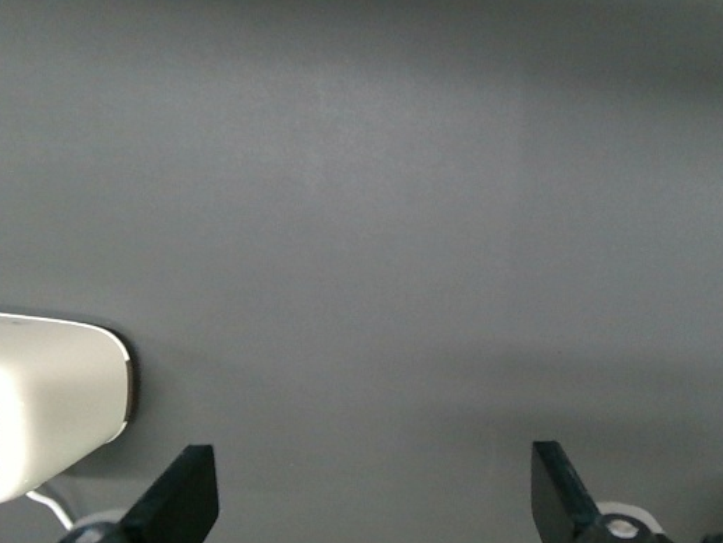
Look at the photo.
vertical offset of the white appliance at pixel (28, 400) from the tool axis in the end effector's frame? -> 7.0 cm down.
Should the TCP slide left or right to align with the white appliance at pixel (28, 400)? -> Left.
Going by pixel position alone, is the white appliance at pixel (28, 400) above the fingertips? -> Yes.
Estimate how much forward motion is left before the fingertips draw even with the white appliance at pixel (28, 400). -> Approximately 28.1 cm.
